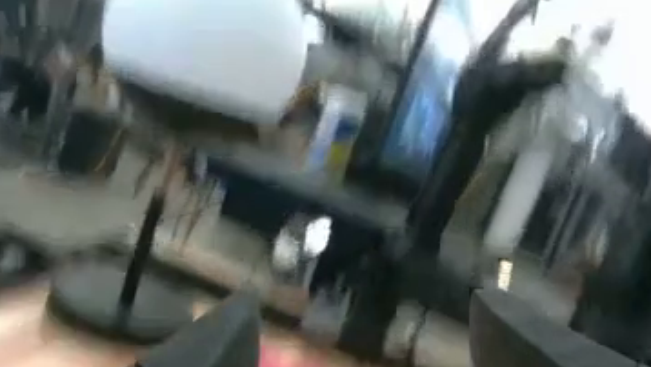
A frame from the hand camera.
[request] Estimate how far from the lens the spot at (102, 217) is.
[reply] Approximately 343.6 cm.
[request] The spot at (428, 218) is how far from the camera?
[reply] Approximately 71.3 cm.
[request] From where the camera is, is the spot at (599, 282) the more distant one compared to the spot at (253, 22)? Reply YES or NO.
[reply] NO.
